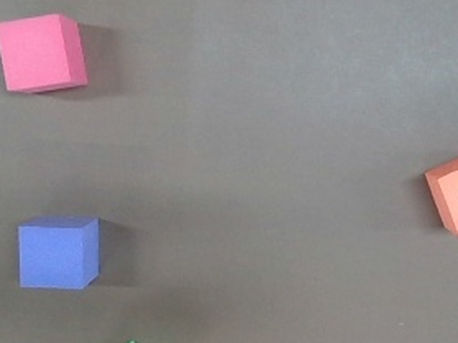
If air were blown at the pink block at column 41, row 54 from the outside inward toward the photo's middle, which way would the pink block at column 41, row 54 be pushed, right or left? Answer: Right.
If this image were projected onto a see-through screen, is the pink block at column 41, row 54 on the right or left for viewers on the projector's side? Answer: Left.
